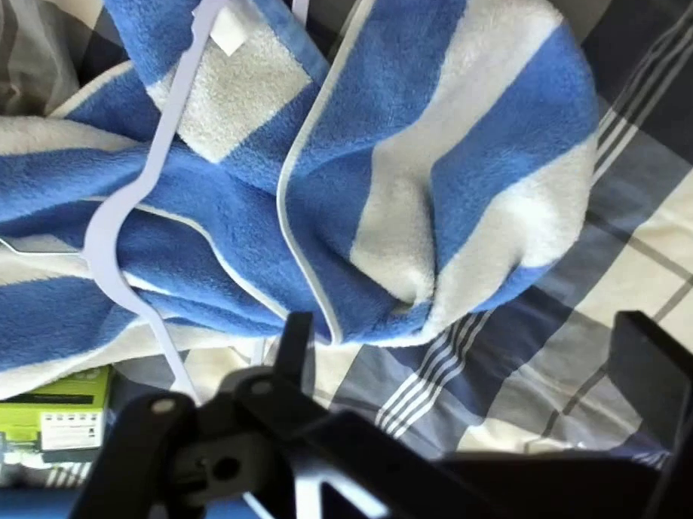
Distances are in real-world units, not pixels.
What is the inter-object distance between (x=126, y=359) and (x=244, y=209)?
209 millimetres

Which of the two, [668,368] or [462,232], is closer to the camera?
[668,368]

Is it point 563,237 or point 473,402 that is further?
point 473,402

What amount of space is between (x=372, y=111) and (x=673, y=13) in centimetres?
23.9

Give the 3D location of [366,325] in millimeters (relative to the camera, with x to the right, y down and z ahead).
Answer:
(15, 50, 418)

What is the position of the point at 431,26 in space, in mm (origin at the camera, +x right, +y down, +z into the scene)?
(59, -161, 381)

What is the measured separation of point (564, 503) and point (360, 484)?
0.032 metres

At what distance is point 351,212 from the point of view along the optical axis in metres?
0.414

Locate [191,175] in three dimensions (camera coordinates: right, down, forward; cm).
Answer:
(-11.6, -6.4, 42.2)

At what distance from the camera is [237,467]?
0.376 feet

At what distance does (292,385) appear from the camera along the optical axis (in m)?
0.119

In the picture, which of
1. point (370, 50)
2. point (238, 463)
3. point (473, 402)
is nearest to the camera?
point (238, 463)

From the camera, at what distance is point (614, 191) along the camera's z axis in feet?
1.520

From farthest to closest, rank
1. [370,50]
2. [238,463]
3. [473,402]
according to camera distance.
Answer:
[473,402], [370,50], [238,463]

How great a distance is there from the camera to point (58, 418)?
19.77 inches

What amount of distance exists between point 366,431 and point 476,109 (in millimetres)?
361

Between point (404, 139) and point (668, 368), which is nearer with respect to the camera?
point (668, 368)

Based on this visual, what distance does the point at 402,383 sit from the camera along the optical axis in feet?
1.828

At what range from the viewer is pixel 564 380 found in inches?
21.37

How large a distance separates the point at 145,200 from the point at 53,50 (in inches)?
4.57

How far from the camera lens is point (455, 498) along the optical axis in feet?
0.246

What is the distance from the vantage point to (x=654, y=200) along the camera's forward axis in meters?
0.468

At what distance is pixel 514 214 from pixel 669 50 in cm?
17.6
